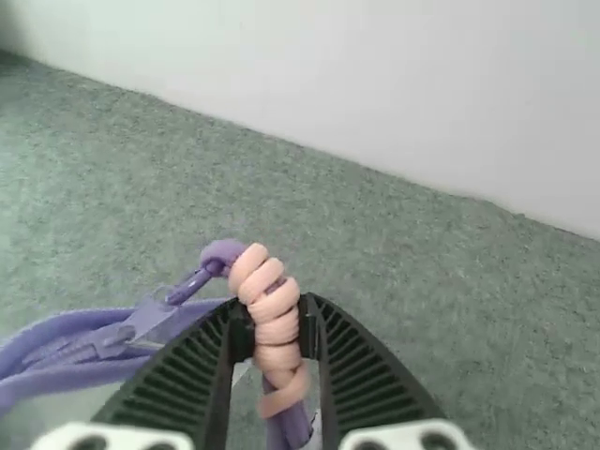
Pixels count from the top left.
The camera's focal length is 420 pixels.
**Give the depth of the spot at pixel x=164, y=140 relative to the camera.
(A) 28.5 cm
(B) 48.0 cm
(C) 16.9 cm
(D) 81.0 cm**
B

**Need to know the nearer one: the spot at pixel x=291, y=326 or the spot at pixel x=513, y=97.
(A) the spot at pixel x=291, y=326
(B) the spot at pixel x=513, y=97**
A

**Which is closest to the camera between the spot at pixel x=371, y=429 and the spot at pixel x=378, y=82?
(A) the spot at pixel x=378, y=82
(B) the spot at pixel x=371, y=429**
B

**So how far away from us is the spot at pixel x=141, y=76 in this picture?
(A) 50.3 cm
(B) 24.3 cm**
A

